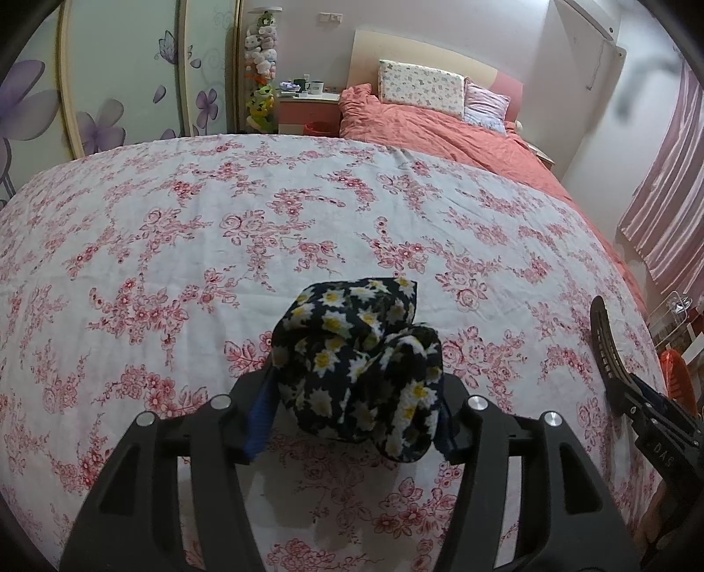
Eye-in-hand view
- From the camera, how far is the point at (332,134)? Roughly is fine.
- 59 inches.
- need distance the nightstand @ (308,106) to the floral tablecloth @ (220,247)
Roughly is fine.
- 70 inches.
- When you look at this picture and think about how far things are from the camera, which would you say is nearer, the nightstand @ (308,106) or the point at (140,302)?
- The point at (140,302).
- Tell me if the floral tablecloth @ (220,247) is farther away than the point at (506,399).
- Yes.
- I'd like the distance from the camera to the point at (378,330). Roughly is fine.
- 4 inches.
- distance from the point at (332,134) to the point at (140,302)? Roughly is fine.
- 66 inches.
- So how far away from us is the point at (567,246) in this picture? Roughly is fine.
- 10 inches.
